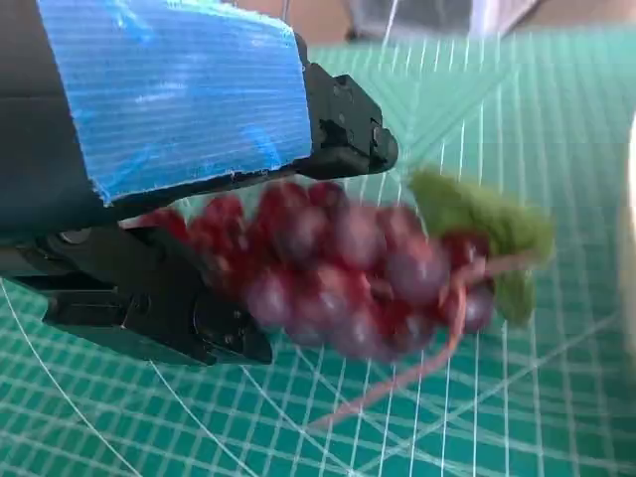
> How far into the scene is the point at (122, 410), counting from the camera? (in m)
Close to 0.153 m.
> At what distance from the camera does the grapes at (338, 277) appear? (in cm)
Roughly 10.0 cm.
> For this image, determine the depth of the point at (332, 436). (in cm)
Roughly 13.2 cm.
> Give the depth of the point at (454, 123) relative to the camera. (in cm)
Estimated at 22.2 cm.
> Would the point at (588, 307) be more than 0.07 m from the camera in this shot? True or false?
true
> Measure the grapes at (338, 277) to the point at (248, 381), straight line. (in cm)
Around 7.5 cm, point to point.
